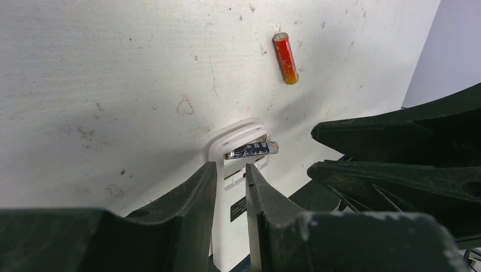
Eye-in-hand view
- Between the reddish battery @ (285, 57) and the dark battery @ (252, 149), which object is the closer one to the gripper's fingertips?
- the dark battery
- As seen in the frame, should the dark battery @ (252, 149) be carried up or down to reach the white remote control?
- down
